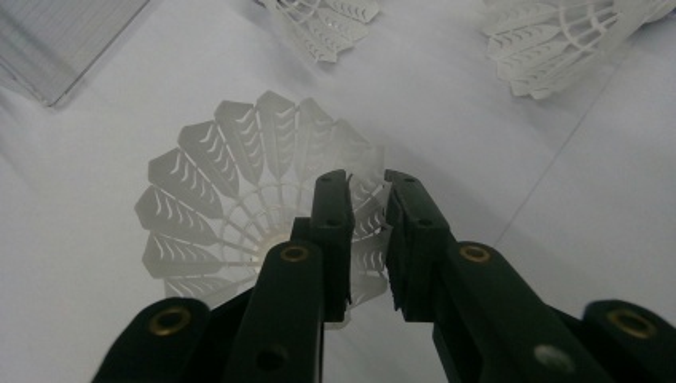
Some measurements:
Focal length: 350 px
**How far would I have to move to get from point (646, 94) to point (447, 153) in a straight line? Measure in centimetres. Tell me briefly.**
About 8.4 cm.

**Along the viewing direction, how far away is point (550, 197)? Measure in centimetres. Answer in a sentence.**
That's 14.1 cm.

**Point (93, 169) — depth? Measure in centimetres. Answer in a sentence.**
It's 19.4 cm away.

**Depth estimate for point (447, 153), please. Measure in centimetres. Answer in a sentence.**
I'd estimate 15.4 cm.

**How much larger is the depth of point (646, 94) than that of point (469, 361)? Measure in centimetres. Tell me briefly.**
8.3 cm more distance.

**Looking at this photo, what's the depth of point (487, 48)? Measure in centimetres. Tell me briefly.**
16.4 cm, roughly.

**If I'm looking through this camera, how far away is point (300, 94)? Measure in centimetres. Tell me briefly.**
Roughly 17.9 cm from the viewpoint.

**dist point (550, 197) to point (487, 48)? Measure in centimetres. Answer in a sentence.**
My estimate is 7.6 cm.

